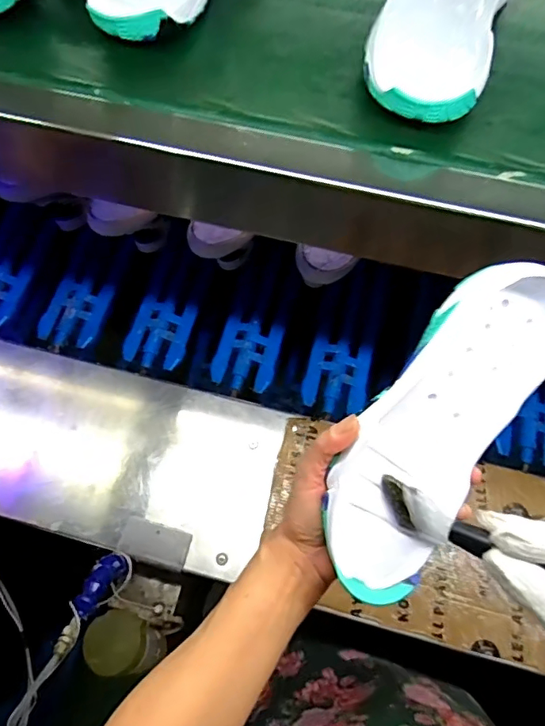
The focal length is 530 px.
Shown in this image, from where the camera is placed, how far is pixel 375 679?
510 mm

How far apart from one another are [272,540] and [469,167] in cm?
31.9

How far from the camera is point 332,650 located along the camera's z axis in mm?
580

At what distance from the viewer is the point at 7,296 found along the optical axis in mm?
838

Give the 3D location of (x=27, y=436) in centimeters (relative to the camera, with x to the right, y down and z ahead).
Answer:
(-34.0, 10.3, 70.7)

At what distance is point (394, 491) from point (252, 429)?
0.379 meters

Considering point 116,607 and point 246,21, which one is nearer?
point 246,21

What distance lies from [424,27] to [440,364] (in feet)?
0.904

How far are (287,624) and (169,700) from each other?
0.303 ft

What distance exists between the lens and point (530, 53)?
1.538 feet

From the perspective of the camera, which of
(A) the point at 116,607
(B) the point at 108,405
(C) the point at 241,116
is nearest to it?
(C) the point at 241,116

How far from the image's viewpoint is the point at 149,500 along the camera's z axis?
26.83 inches

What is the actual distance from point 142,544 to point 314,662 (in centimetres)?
24.7

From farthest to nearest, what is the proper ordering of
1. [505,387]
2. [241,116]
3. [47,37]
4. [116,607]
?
[116,607], [47,37], [241,116], [505,387]

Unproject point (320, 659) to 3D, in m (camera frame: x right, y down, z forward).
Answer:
(0.053, 0.328, 0.568)

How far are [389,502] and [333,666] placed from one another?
0.951ft

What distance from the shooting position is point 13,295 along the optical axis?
2.754ft

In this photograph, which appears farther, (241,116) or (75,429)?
(75,429)

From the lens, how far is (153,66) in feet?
1.503

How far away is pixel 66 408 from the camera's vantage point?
28.55 inches

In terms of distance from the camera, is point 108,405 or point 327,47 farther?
point 108,405

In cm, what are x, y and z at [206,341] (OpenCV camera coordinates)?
(-13.0, -4.0, 102.2)

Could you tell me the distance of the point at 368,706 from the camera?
464 mm
